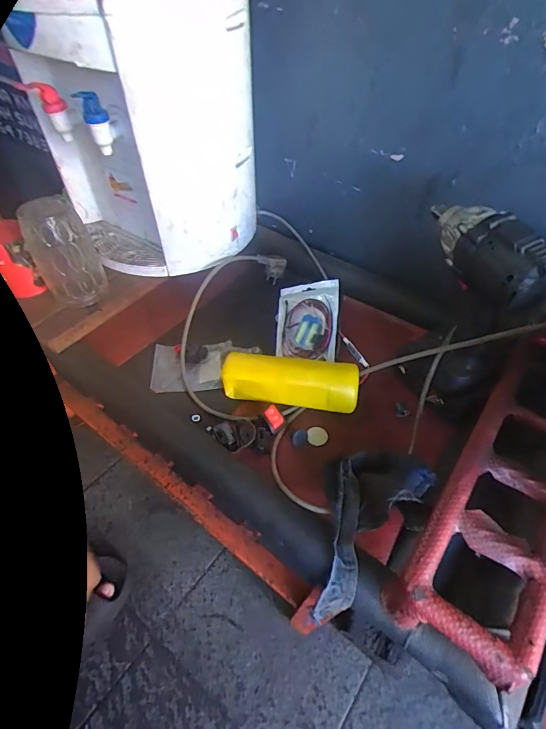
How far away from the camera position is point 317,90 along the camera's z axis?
0.562m

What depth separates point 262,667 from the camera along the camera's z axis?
1.975ft

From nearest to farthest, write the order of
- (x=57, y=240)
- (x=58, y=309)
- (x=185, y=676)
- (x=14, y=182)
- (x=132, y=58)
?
(x=132, y=58) < (x=57, y=240) < (x=58, y=309) < (x=185, y=676) < (x=14, y=182)

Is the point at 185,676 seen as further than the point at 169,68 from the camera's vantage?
Yes

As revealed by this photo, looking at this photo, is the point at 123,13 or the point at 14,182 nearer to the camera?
the point at 123,13

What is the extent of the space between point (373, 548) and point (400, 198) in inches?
18.28

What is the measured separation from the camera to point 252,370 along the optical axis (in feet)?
1.594

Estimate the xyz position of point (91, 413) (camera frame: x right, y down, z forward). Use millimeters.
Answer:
(-338, 92, 724)

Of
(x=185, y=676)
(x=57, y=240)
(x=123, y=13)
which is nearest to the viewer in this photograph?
(x=123, y=13)

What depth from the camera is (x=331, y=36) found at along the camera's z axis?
0.505m

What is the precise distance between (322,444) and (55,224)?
1.371 ft

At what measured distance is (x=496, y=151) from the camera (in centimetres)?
45.4

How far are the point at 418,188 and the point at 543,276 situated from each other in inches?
10.61

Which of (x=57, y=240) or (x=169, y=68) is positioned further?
(x=57, y=240)

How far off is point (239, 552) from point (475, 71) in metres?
0.675

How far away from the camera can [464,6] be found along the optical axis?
0.399m

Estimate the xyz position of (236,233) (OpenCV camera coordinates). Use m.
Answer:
(-0.056, -0.203, 0.601)

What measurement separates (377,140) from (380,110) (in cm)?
3.6

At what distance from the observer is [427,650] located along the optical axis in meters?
0.323

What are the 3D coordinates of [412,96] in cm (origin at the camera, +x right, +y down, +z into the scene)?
(17.2, -33.1, 48.1)

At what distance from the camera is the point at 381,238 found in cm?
61.4

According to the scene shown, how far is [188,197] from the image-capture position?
51.9 cm

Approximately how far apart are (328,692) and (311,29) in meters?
0.934
